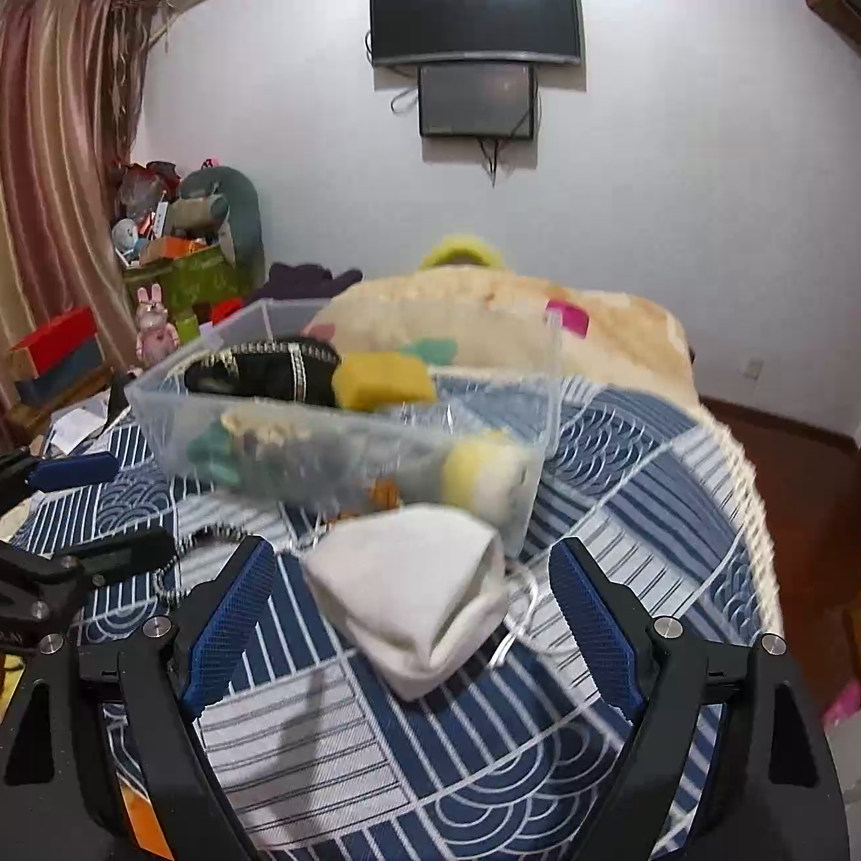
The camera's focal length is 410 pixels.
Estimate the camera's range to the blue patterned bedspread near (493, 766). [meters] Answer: 0.115 m
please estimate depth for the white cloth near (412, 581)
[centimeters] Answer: 13.6 cm
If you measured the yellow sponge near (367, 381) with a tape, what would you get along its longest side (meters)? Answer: 0.065 m
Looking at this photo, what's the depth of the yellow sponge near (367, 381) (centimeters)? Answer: 24.4 cm
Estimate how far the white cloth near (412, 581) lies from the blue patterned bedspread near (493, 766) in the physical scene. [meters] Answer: 0.082 m
